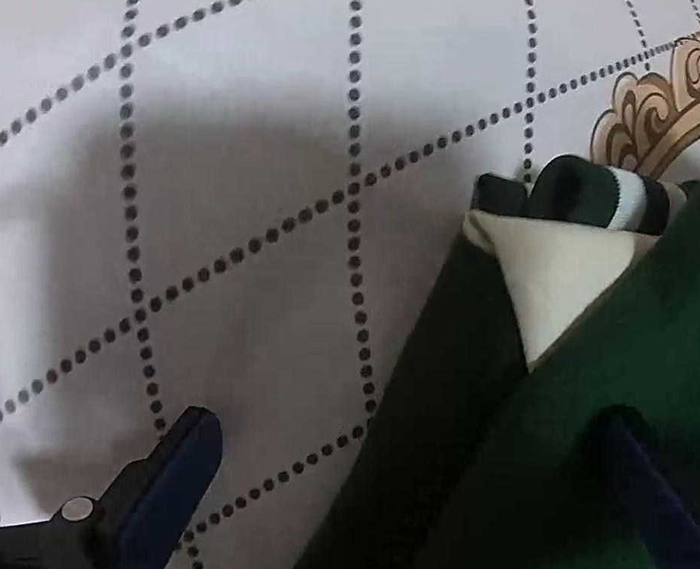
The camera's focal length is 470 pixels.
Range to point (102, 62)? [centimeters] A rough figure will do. 9 cm
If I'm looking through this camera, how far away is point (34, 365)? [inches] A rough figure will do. 4 in
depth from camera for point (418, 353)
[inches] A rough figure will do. 4 in
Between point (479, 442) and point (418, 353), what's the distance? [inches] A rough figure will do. 1 in
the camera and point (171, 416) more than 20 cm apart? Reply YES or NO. NO
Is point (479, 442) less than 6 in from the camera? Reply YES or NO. YES
